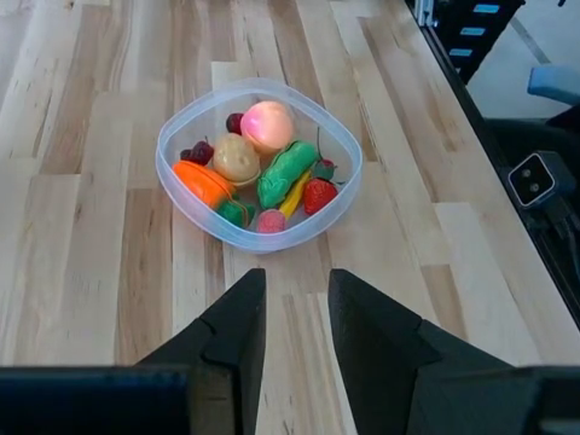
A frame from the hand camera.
(1) farther from camera: the spot at (13, 56) than the spot at (44, 163)?
Solution: Yes
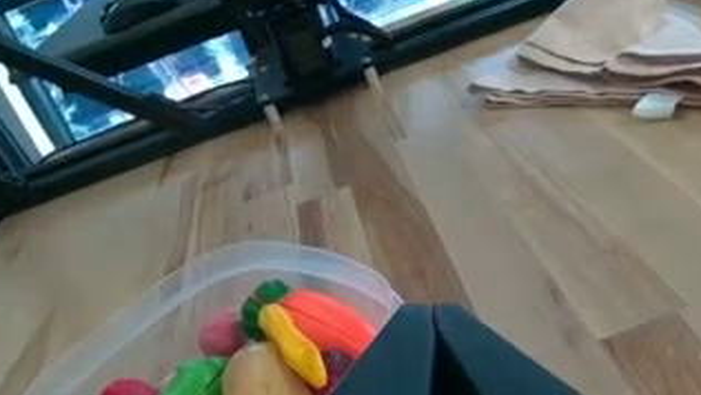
(2) farther from camera: the spot at (67, 282) than the spot at (151, 76)?
Solution: No
